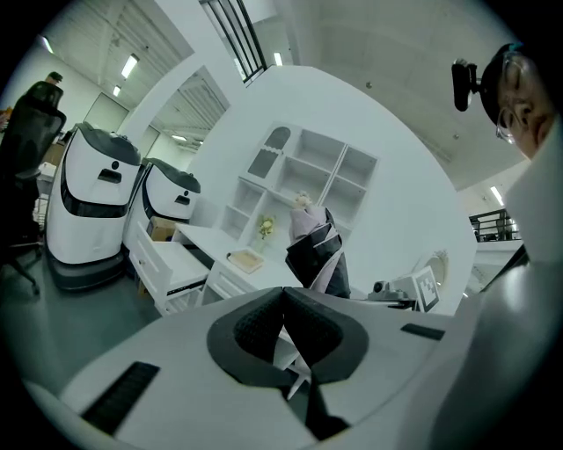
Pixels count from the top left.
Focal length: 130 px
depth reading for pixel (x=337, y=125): 1.243 metres
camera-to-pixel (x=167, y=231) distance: 0.781 metres
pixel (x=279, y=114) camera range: 1.396 metres
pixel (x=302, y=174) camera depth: 1.219 metres
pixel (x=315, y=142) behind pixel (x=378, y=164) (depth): 0.263 metres
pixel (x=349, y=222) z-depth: 1.091 metres
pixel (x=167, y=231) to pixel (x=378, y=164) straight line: 1.696 metres
